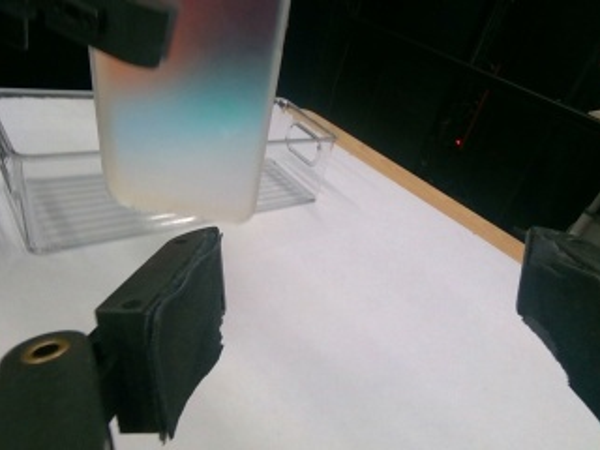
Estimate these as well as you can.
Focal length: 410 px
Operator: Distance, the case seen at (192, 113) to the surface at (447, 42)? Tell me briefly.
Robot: 1.478m
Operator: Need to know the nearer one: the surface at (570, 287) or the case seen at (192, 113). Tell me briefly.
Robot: the surface at (570, 287)
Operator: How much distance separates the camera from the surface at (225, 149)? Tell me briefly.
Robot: 0.186m.
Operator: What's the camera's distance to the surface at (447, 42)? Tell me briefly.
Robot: 1.400m or so.
